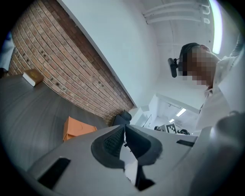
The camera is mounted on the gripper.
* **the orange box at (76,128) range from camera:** 11 inches
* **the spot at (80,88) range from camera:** 24 inches
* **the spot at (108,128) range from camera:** 4 inches
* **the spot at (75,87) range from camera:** 22 inches
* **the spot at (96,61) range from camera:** 24 inches
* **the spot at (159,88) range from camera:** 63 inches
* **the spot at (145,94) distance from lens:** 60 inches
